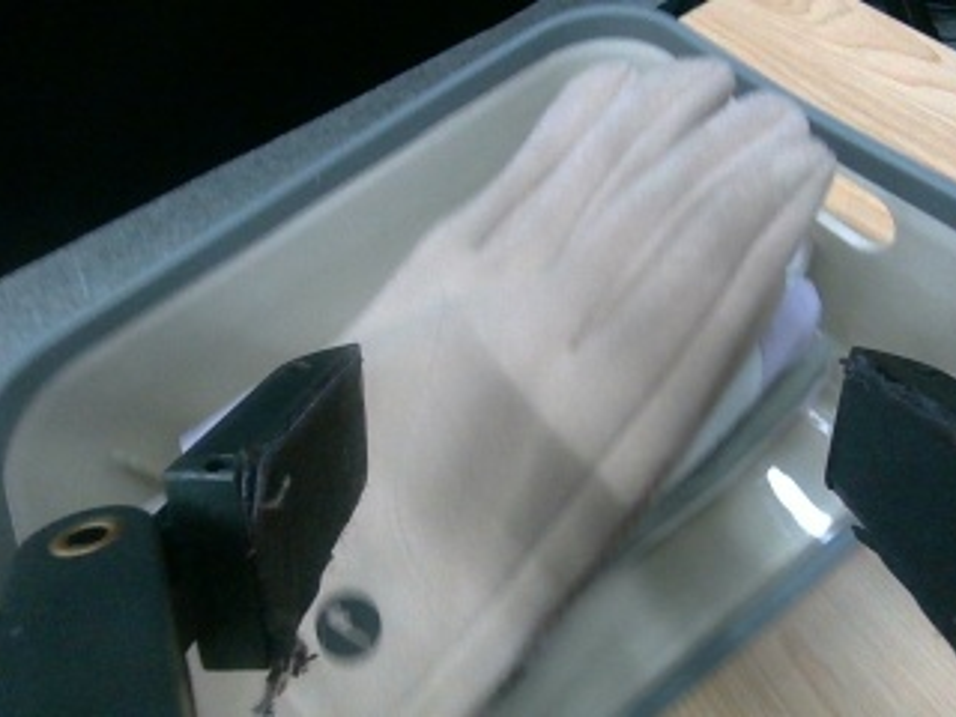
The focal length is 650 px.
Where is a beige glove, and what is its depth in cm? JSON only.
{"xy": [560, 327], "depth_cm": 14.3}
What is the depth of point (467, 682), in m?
0.14
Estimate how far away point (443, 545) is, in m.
0.14
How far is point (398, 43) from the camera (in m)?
1.19
